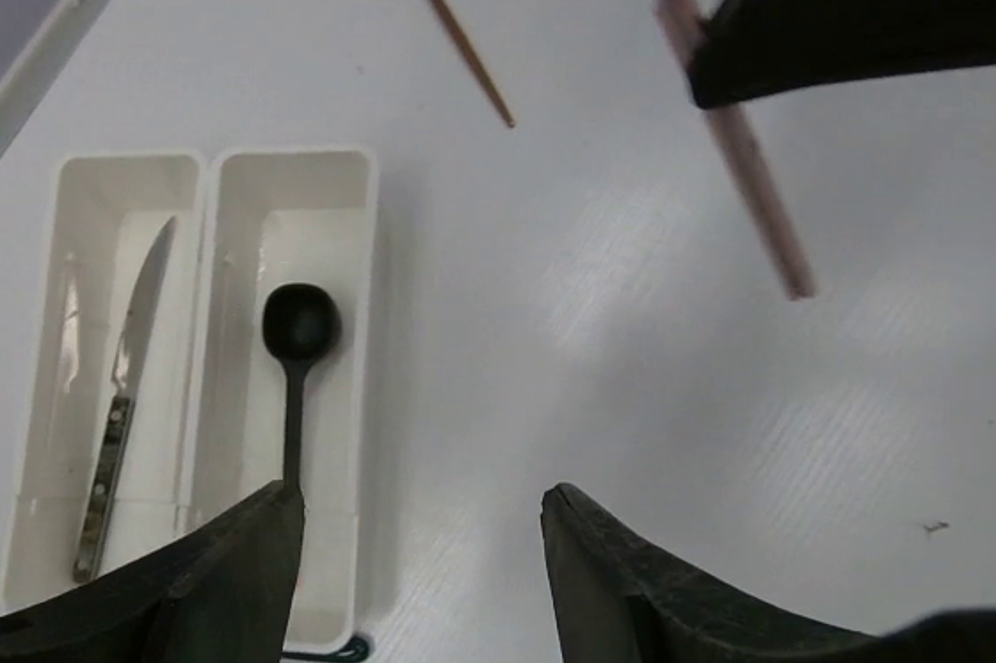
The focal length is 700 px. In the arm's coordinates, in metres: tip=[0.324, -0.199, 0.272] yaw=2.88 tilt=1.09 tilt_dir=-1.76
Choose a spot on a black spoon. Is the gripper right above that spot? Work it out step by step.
Black spoon: pixel (297, 342)
Going straight down, the gripper lands at: (501, 527)
Offset right in the picture ≈ -0.112 m
Offset up in the picture ≈ 0.107 m
Picture right, in the arm's axes = (cos(yaw), sin(yaw)) = (cos(2.88), sin(2.88)) = (-0.966, 0.259)
Picture up, in the arm's axes = (-sin(yaw), cos(yaw)) = (-0.259, -0.966)
Move = offset right × picture right + offset up × picture up = -0.112 × (-0.966, 0.259) + 0.107 × (-0.259, -0.966) = (0.080, -0.132) m
Goal = tip + move = (0.324, -0.199) + (0.080, -0.132) = (0.404, -0.331) m
Length of the move = √(0.080² + (-0.132)²) = 0.154 m
Lined up (within 0.02 m)? 0.154 ≥ 0.02, so no
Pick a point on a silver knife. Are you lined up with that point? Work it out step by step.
Silver knife: pixel (120, 395)
Going straight down, the gripper lands at: (501, 527)
Offset right in the picture ≈ -0.236 m
Offset up in the picture ≈ 0.084 m
Picture right, in the arm's axes = (cos(yaw), sin(yaw)) = (cos(2.88), sin(2.88)) = (-0.966, 0.259)
Picture up, in the arm's axes = (-sin(yaw), cos(yaw)) = (-0.259, -0.966)
Move = offset right × picture right + offset up × picture up = -0.236 × (-0.966, 0.259) + 0.084 × (-0.259, -0.966) = (0.206, -0.142) m
Goal = tip + move = (0.324, -0.199) + (0.206, -0.142) = (0.530, -0.341) m
Length of the move = √(0.206² + (-0.142)²) = 0.250 m
Lined up (within 0.02 m)? 0.250 ≥ 0.02, so no
